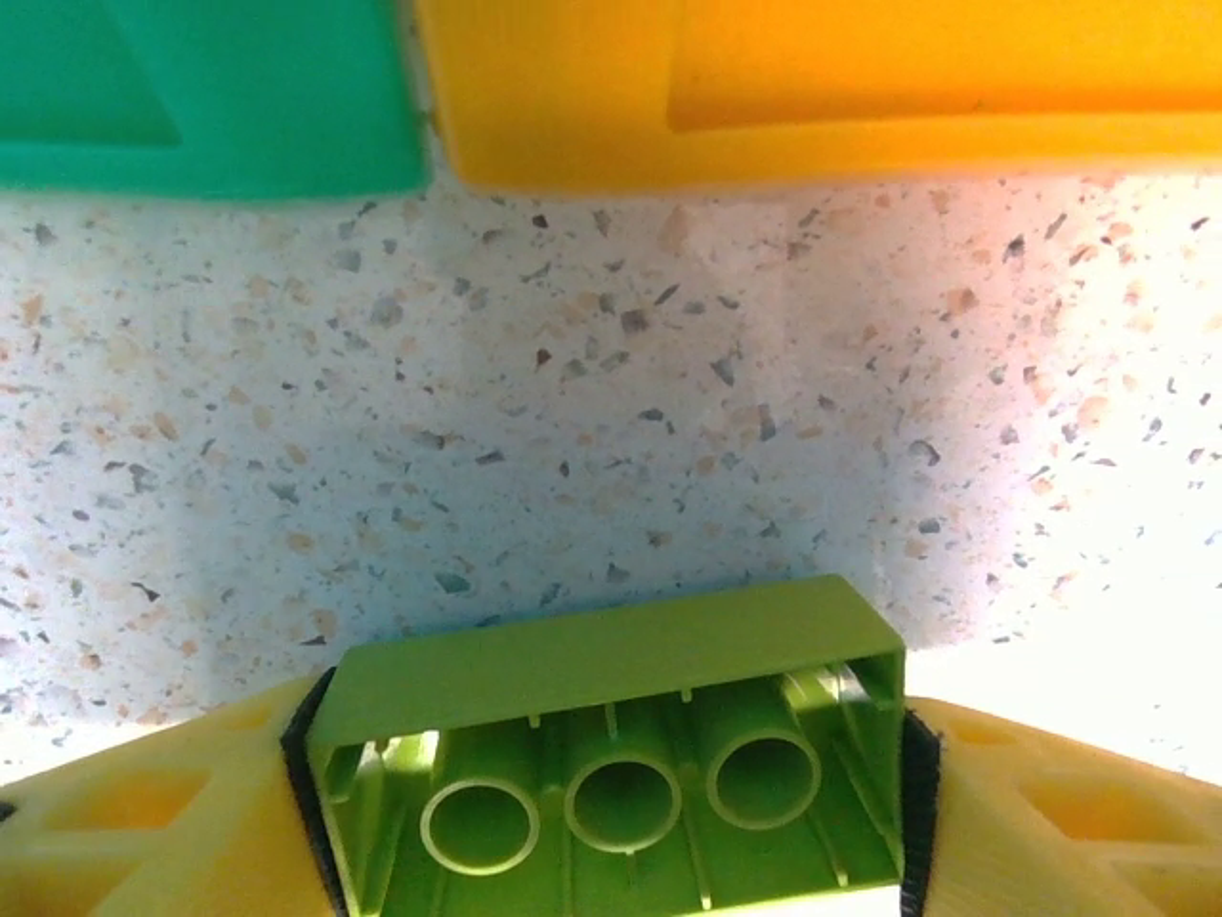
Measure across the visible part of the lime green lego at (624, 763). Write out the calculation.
Physical span ≈ 6.2 cm
Edges: (323, 808), (899, 724)
Span in pixels = sqrt((899 - 323)^2 + (808 - 724)^2) = 582 px
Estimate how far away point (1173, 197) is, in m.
0.090
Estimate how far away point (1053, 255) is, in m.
0.091
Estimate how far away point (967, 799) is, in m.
0.065
